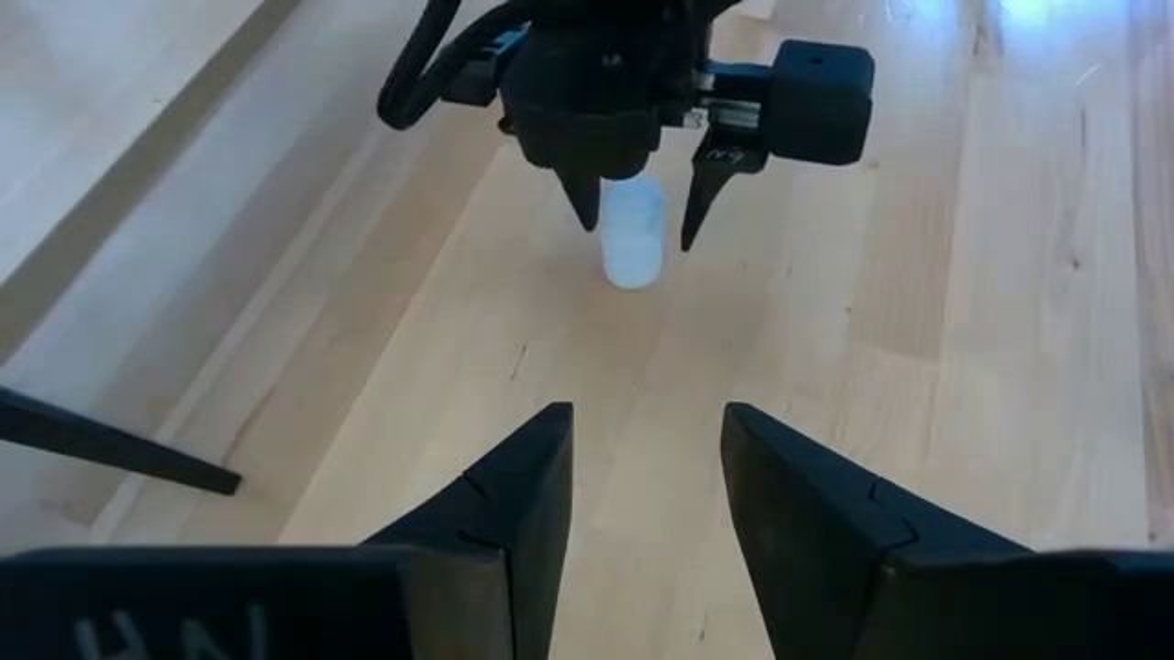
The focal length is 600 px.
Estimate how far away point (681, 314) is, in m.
0.327
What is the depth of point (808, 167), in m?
0.370
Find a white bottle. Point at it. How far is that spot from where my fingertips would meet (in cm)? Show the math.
Where the fingertips would meet: pixel (647, 439), depth ~ 11.0 cm
White bottle: pixel (633, 222), depth ~ 29.2 cm
Ahead = object depth - fingertip depth = 29.2 - 11.0 = 18.2 cm
Right of the fingertips ~ 1.0 cm
Down from the fingertips ~ -7.5 cm
Distance = sqrt(ahead**2 + right**2 + down**2) = sqrt(18.2**2 + 1.0**2 + (-7.5)**2) = 19.7 cm
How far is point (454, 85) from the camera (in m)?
0.261
